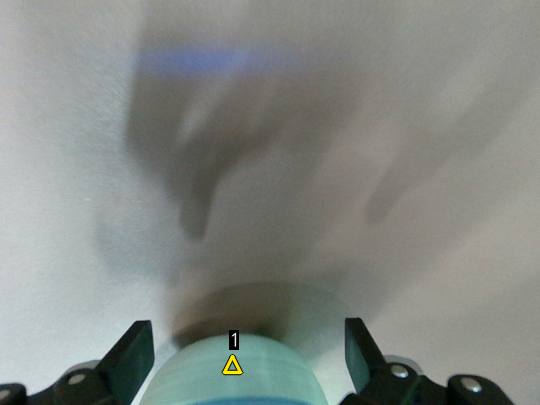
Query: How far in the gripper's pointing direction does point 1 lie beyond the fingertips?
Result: 0.9 inches.
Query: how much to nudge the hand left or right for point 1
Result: Left by 0.5 inches.
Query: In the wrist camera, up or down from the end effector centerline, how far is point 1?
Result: Down by 1.5 inches.
